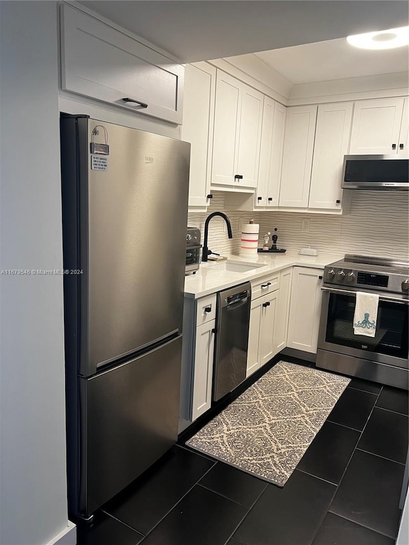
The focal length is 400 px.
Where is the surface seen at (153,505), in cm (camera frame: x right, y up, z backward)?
(-25, -111, -191)

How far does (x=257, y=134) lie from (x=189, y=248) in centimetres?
125

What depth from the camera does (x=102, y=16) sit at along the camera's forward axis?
1.54 m

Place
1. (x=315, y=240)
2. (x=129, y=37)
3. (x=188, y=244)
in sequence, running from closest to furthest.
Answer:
1. (x=129, y=37)
2. (x=188, y=244)
3. (x=315, y=240)

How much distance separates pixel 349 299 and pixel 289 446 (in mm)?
1425

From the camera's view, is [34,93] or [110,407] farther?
[110,407]

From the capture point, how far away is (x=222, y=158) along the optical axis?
112 inches

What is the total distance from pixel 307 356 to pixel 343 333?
0.45 m

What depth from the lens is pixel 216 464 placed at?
2229mm

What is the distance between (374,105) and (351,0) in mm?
2338

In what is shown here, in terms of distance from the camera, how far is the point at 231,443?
2.40 m

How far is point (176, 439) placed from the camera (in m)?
2.29

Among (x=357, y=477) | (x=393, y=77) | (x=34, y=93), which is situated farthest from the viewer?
(x=393, y=77)

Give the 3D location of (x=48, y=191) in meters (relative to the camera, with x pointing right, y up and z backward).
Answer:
(-0.55, 0.28, -1.41)

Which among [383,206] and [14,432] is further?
[383,206]

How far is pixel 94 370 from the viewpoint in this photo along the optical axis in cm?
166

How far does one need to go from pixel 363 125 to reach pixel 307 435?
2563 mm

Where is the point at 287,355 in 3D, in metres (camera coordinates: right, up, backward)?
(0.79, -0.79, -3.82)

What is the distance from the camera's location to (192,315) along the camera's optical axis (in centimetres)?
229

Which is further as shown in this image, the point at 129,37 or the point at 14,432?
the point at 129,37

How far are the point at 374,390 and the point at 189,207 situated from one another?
2.10 metres

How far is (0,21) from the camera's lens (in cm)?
119

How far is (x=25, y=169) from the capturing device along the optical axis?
4.33 feet
